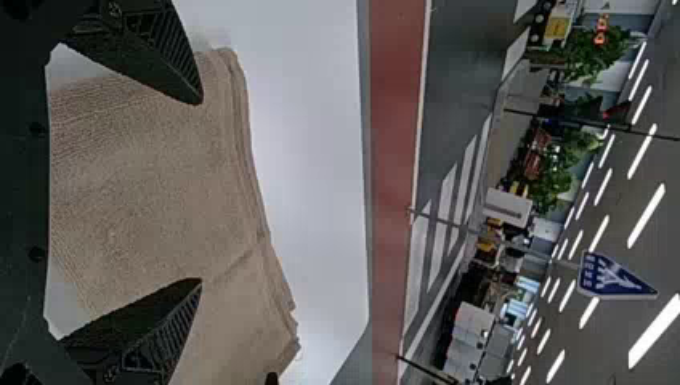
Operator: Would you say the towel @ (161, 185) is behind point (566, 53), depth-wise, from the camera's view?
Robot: no
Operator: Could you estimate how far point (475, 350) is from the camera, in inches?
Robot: 299.8 in
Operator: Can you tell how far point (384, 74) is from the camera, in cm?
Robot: 236.9 cm
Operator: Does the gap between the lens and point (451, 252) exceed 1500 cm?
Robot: no
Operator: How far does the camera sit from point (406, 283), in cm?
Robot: 447.4 cm
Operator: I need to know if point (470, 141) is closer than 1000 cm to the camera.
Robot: yes
